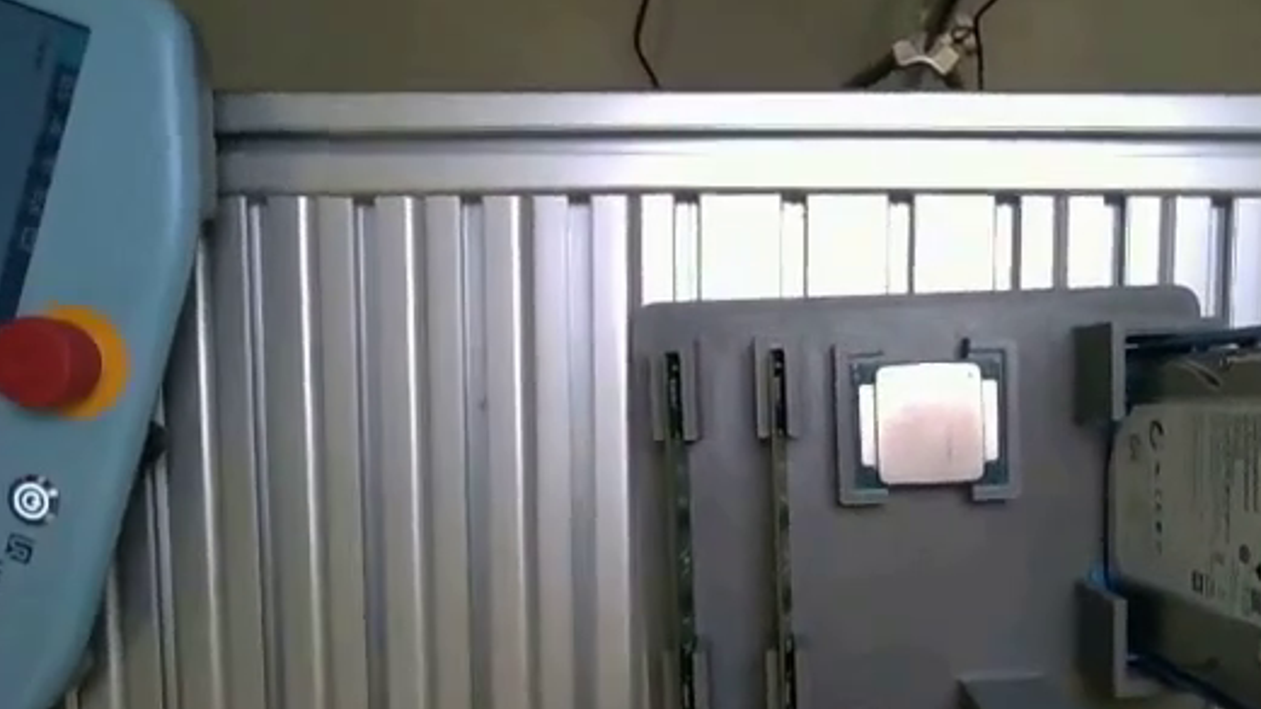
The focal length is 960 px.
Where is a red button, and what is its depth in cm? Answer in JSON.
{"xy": [42, 361], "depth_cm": 29.5}
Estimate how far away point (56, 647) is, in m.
0.324
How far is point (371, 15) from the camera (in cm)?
118.0
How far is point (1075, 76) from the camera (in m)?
1.183
